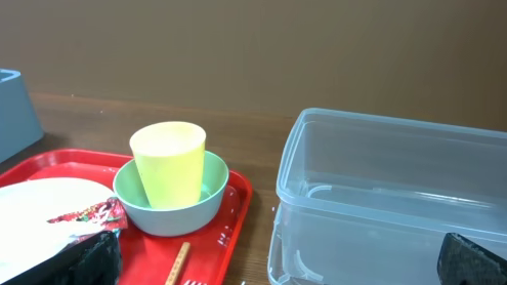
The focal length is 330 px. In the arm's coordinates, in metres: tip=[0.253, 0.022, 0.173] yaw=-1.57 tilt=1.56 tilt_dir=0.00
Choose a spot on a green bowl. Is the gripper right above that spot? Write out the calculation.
Green bowl: pixel (161, 222)
Where the gripper would land: below the image
Offset right in the image ~ -0.105 m
Offset up in the image ~ 0.177 m
Image right, in the arm's axes = (cos(yaw), sin(yaw)) = (cos(-1.57), sin(-1.57)) = (0.001, -1.000)
Image up, in the arm's axes = (-sin(yaw), cos(yaw)) = (1.000, 0.001)
Move = offset right * image right + offset up * image up = -0.105 * (0.001, -1.000) + 0.177 * (1.000, 0.001) = (0.177, 0.105) m
Goal = tip + move = (0.253, 0.022) + (0.177, 0.105) = (0.430, 0.127) m
Length of the move = sqrt(0.177**2 + 0.105**2) = 0.206 m
Lined up (within 0.02 m)? 0.206 >= 0.02, so no
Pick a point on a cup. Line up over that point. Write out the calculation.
Cup: pixel (167, 144)
Where the gripper would land: below the image
Offset right in the image ~ -0.110 m
Offset up in the image ~ 0.227 m
Image right, in the arm's axes = (cos(yaw), sin(yaw)) = (cos(-1.57), sin(-1.57)) = (0.001, -1.000)
Image up, in the arm's axes = (-sin(yaw), cos(yaw)) = (1.000, 0.001)
Move = offset right * image right + offset up * image up = -0.110 * (0.001, -1.000) + 0.227 * (1.000, 0.001) = (0.227, 0.110) m
Goal = tip + move = (0.253, 0.022) + (0.227, 0.110) = (0.480, 0.132) m
Length of the move = sqrt(0.227**2 + 0.110**2) = 0.252 m
Already lined up (within 0.02 m)? 0.252 >= 0.02, so no
